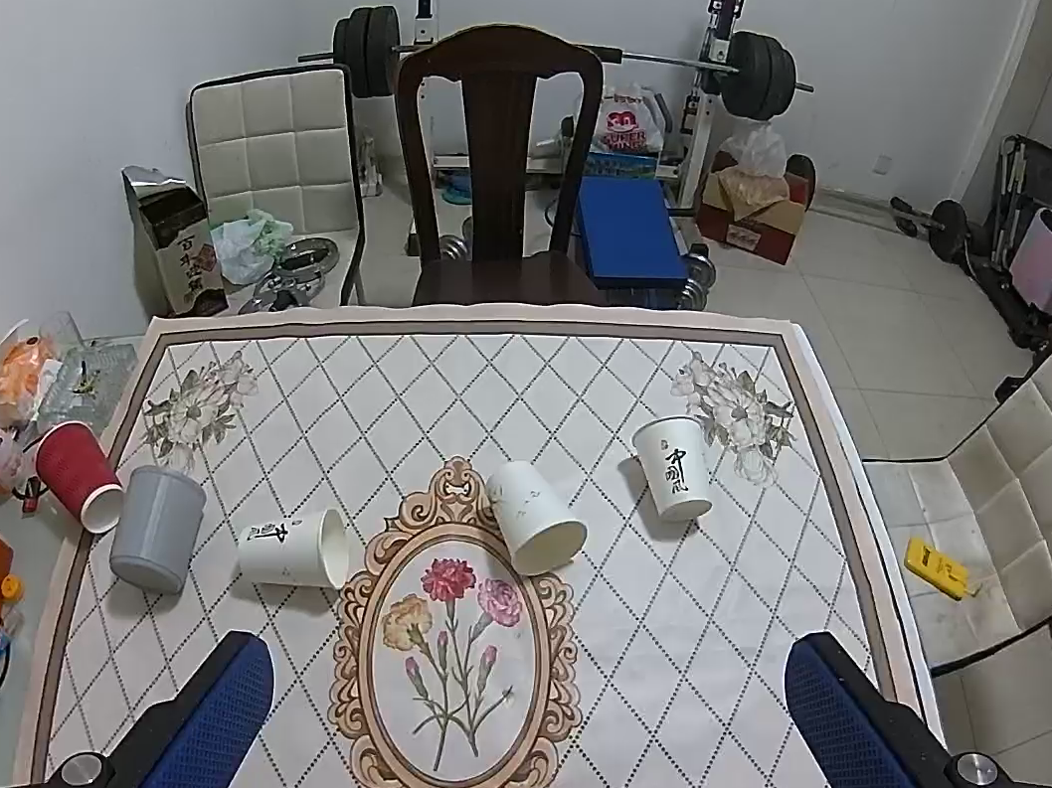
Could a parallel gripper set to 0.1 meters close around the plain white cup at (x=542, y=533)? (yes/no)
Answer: Yes
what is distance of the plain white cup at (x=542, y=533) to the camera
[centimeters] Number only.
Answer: 51.0
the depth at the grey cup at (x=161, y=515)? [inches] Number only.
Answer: 19.3
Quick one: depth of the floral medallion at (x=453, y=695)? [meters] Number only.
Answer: 0.487
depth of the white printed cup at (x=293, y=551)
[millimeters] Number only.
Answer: 490
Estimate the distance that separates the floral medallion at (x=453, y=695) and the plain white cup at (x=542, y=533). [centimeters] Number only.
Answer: 15.7
